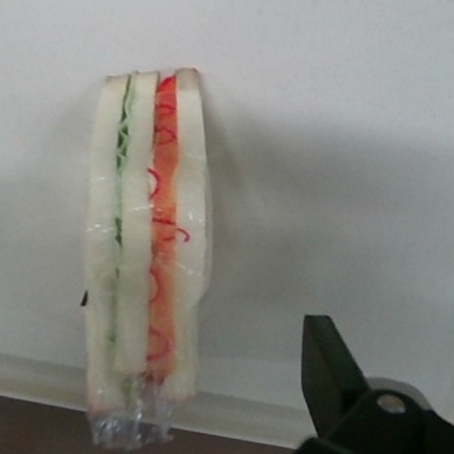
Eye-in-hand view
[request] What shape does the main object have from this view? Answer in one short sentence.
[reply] It looks long and narrow, roughly like a tall rectangle.
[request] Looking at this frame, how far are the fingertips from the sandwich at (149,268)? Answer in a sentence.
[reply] The Euclidean distance from the gripper fingertips to the sandwich at (149,268) is 44 millimeters.
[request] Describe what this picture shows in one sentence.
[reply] A sandwich wrapped in clear plastic lies on a plain white surface, with part of a black gripper at the lower right.
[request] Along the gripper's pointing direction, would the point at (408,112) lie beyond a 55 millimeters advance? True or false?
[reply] True.
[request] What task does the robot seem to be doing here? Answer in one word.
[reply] Picking
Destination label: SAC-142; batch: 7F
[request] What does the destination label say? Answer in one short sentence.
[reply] The destination label says SAC-142.
